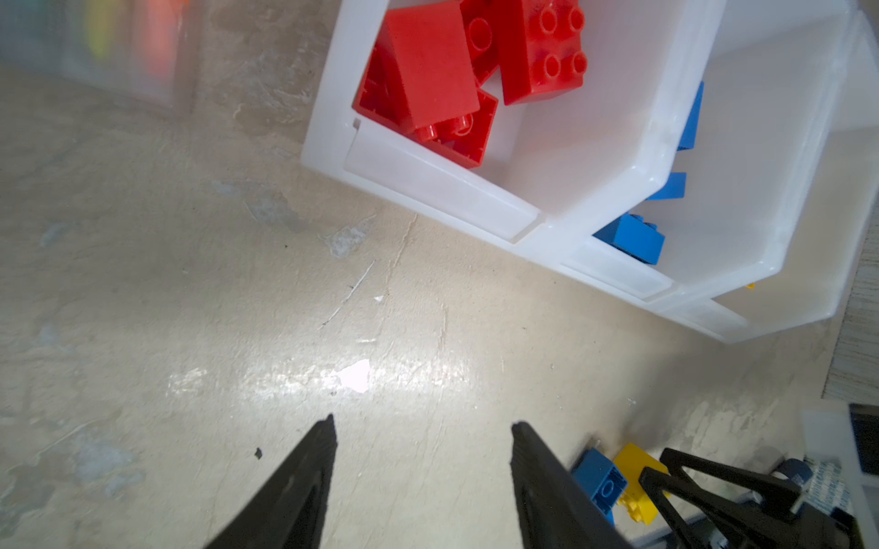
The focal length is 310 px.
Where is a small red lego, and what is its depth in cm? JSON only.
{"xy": [538, 27], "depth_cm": 12.6}
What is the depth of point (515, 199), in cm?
13.9
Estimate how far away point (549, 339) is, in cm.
22.4
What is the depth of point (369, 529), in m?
0.19
